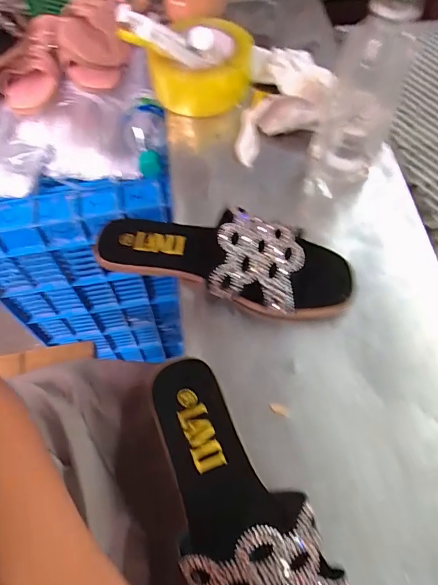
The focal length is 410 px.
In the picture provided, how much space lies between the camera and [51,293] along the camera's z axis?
0.71 m

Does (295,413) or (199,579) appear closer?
(199,579)

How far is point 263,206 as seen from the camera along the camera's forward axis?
45.1 centimetres

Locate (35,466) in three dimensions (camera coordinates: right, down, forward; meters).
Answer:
(-0.115, 0.108, 0.252)

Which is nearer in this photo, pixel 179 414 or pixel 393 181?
pixel 179 414

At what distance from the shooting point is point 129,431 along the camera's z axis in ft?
1.39

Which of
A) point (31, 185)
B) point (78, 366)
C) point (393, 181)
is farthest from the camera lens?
point (31, 185)

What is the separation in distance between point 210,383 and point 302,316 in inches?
3.95

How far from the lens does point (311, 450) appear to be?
1.026 feet

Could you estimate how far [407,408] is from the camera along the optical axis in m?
0.33

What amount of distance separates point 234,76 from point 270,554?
46.4cm

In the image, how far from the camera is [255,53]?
540mm

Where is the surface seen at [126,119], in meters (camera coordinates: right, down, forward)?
(-0.125, -0.234, 0.551)

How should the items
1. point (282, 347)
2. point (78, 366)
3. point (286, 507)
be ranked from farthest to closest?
point (78, 366) → point (282, 347) → point (286, 507)

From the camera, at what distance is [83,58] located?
592mm

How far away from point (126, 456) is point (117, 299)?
0.41m

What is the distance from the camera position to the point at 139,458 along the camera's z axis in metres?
0.40

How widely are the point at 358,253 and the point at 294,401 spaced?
15.5cm

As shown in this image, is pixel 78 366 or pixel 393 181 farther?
pixel 78 366

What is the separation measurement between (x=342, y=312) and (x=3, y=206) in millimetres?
476

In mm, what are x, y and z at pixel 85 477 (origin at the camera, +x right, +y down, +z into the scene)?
(-121, 168, 367)

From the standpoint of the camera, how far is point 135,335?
0.90 m

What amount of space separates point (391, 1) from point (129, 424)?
0.43 m
